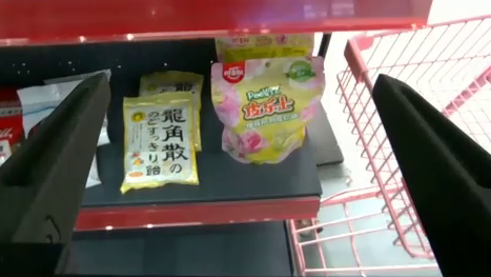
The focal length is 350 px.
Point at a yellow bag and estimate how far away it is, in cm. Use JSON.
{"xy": [162, 144], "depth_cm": 61.1}
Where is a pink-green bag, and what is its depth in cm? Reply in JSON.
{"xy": [269, 107], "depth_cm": 53.0}
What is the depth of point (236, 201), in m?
0.573
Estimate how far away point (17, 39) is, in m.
0.264
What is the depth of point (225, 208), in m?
0.576
